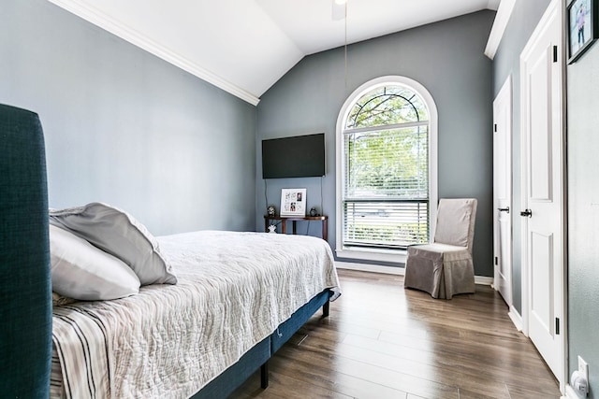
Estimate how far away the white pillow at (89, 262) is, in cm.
91.7
